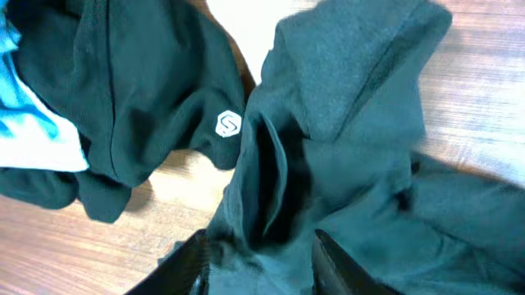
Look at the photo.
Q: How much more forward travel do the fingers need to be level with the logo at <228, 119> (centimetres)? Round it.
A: 9 cm
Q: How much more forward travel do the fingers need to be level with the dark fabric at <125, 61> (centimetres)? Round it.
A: 10 cm
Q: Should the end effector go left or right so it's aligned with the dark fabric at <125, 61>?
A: left
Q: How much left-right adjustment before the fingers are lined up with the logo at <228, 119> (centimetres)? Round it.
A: left by 2 cm
